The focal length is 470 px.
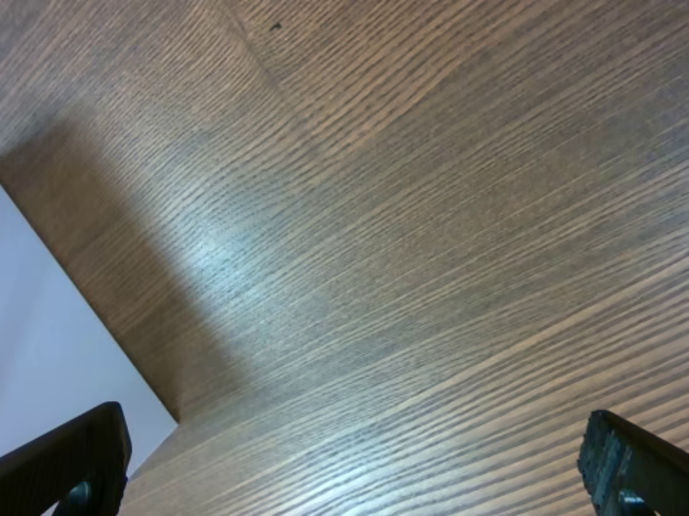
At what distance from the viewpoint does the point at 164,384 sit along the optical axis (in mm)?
285

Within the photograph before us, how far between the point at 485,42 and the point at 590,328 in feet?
0.445

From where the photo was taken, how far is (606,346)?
0.211 metres

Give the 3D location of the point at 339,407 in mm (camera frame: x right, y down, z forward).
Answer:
(-2, 83, 258)

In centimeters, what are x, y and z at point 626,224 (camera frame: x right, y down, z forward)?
(12.1, -1.4, 19.4)

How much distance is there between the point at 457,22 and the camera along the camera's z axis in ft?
0.620

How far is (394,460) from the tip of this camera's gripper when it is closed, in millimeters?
183

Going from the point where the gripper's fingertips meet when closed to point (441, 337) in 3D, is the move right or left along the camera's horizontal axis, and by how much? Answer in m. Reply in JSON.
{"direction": "right", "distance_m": 0.045}

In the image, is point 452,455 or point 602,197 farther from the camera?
point 452,455

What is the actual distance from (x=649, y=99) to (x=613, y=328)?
0.100 metres

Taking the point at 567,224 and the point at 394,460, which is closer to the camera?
the point at 567,224

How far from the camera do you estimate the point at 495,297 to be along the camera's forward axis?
0.714 feet

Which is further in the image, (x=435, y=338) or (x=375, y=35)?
(x=435, y=338)

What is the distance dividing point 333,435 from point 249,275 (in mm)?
102

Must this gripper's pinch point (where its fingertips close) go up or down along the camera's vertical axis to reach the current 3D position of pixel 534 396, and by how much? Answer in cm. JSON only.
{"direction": "down", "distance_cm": 3.4}

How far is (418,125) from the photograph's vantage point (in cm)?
20.5

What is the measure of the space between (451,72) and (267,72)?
0.273 ft

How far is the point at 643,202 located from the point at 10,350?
29.8 centimetres

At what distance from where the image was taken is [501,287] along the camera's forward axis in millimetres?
215

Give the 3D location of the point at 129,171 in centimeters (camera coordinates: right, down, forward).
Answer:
(-11.2, -4.6, 24.8)

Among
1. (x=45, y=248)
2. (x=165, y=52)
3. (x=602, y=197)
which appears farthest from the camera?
(x=45, y=248)

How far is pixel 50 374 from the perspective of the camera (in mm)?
241

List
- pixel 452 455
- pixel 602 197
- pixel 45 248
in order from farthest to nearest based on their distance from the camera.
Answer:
pixel 45 248, pixel 452 455, pixel 602 197

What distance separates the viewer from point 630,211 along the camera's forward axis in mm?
192

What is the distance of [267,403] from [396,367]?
0.081 m

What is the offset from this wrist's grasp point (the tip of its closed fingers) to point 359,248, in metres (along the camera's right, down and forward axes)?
(0.004, -0.039, 0.133)

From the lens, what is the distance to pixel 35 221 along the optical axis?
274 mm
